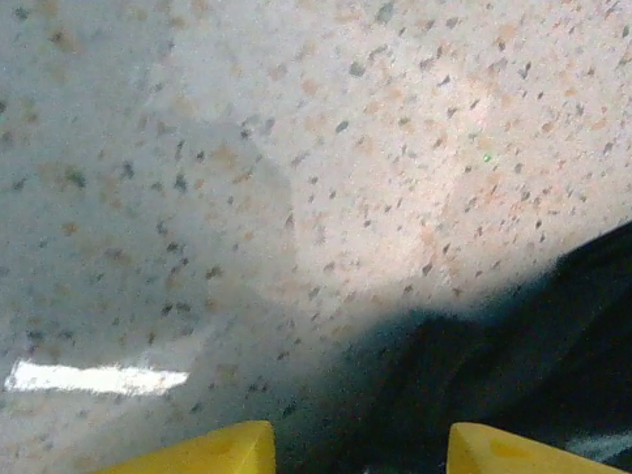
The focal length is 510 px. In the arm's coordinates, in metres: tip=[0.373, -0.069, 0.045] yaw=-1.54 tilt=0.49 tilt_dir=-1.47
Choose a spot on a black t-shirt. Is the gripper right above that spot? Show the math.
Black t-shirt: at (615, 328)
Going straight down, the gripper lands at: (293, 352)
Offset right in the picture: about 0.092 m
Offset up in the picture: about -0.010 m, ignoring height (the point only appears above the landing spot because of the viewpoint)
Picture right, in the arm's axes = (cos(yaw), sin(yaw)) = (cos(-1.54), sin(-1.54)) = (0.031, -1.000)
Picture up, in the arm's axes = (-sin(yaw), cos(yaw)) = (1.000, 0.031)
Move = offset right * picture right + offset up * picture up = 0.092 * (0.031, -1.000) + (-0.010) * (1.000, 0.031) = (-0.007, -0.092) m
Goal = tip + move = (0.373, -0.069) + (-0.007, -0.092) = (0.366, -0.161) m
Length of the move = sqrt((-0.007)^2 + (-0.092)^2) = 0.092 m
Lined up (within 0.02 m)? 0.092 >= 0.02, so no
